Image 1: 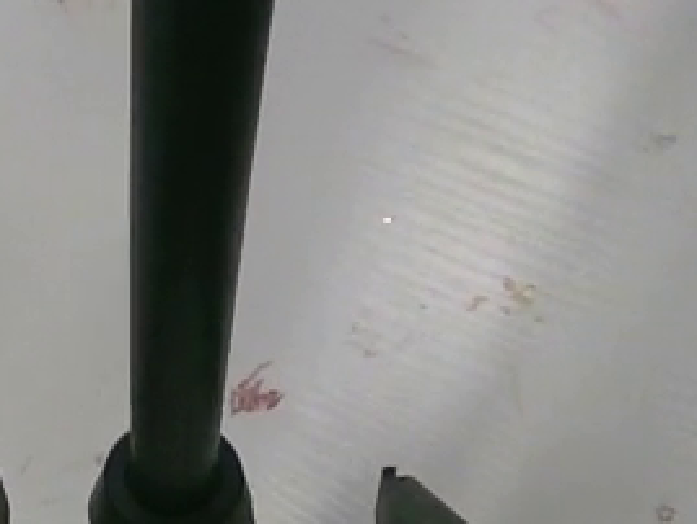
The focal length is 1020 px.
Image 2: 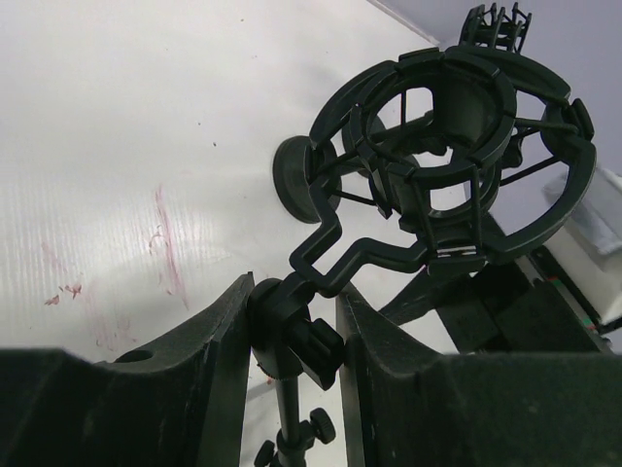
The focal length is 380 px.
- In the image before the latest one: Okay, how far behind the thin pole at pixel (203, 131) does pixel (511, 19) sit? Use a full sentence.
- Pixel (511, 19) is more remote from the camera than the thin pole at pixel (203, 131) by 8.8 in.
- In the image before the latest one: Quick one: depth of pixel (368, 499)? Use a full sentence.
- Pixel (368, 499) sits 11.2 in from the camera.
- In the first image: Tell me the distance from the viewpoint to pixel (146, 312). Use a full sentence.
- Measured from the camera, pixel (146, 312) is 4.8 in away.
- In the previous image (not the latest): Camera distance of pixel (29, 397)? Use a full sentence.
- Looking through the camera, pixel (29, 397) is about 11.9 in away.
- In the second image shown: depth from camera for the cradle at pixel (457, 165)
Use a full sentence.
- The camera is separated from the cradle at pixel (457, 165) by 4.7 in.
